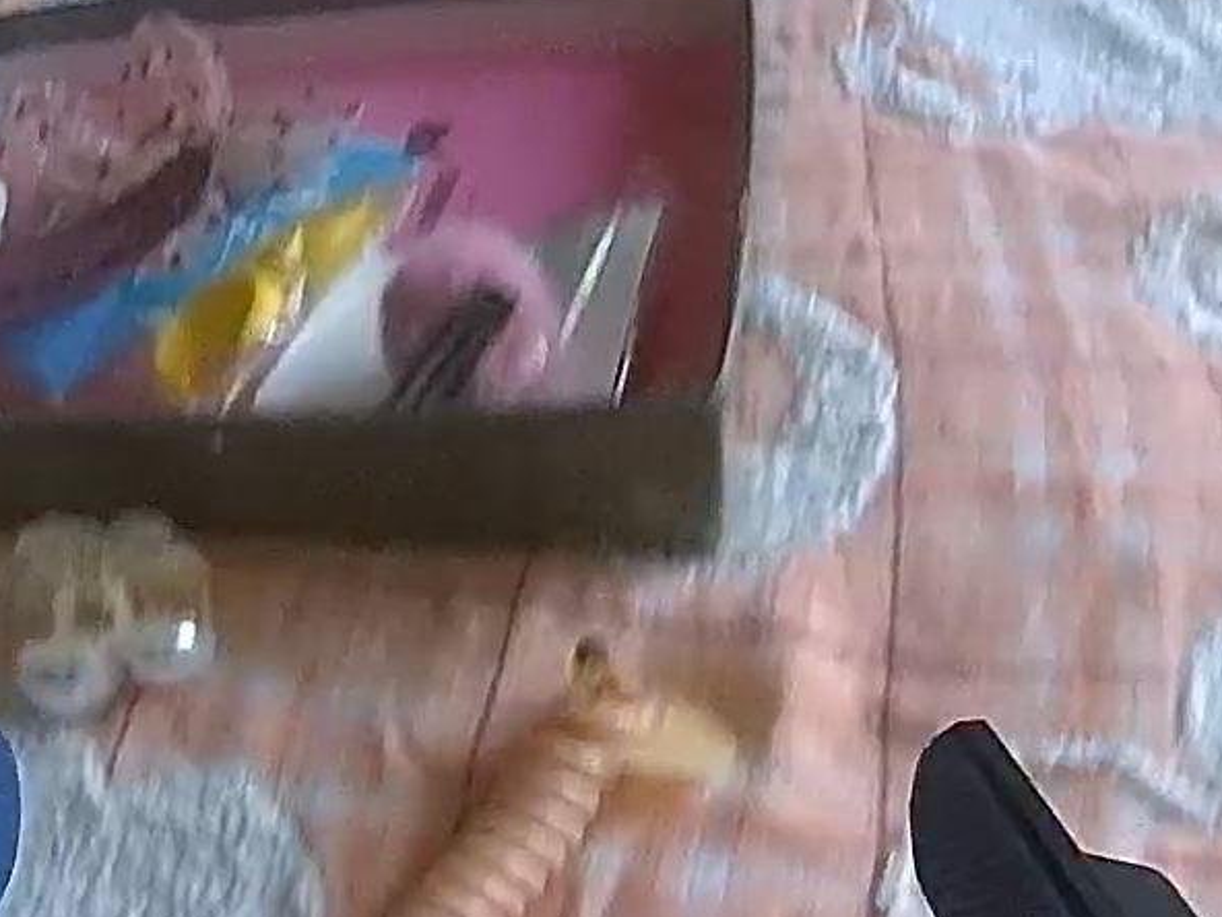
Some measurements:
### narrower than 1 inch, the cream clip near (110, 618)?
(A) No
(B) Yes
A

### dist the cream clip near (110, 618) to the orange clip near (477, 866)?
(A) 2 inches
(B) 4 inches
B

